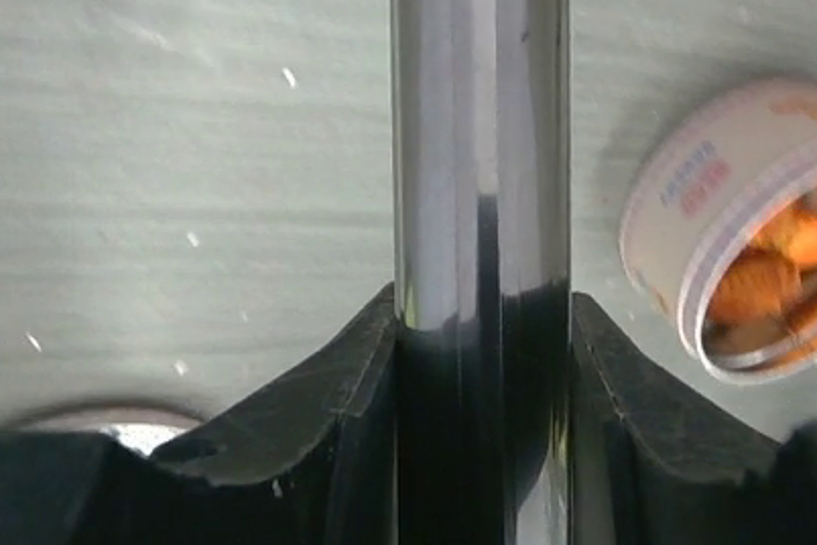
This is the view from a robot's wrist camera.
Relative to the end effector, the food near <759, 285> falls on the right.
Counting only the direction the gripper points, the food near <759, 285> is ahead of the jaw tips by 0.14 m.
